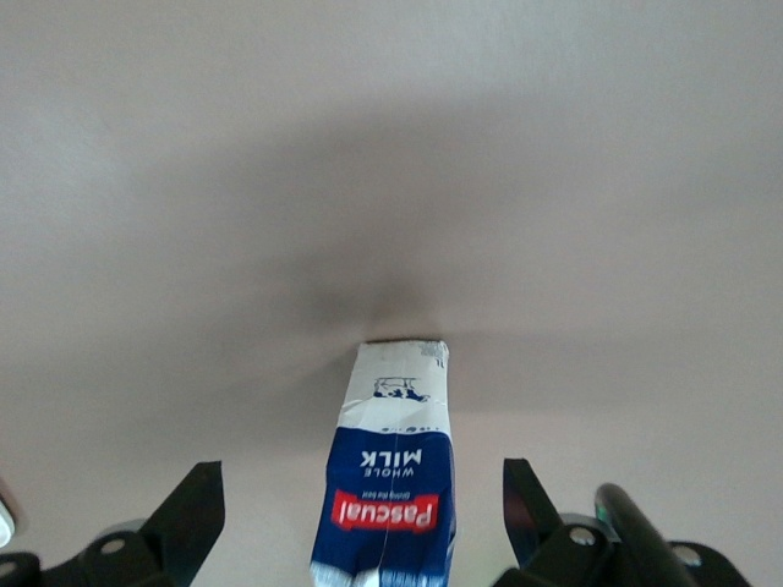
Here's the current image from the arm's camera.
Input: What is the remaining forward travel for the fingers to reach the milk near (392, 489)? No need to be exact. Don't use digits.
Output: Seven centimetres.
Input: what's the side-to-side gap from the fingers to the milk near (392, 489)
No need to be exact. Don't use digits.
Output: One centimetre to the right.
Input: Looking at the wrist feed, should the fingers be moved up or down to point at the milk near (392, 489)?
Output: Down.
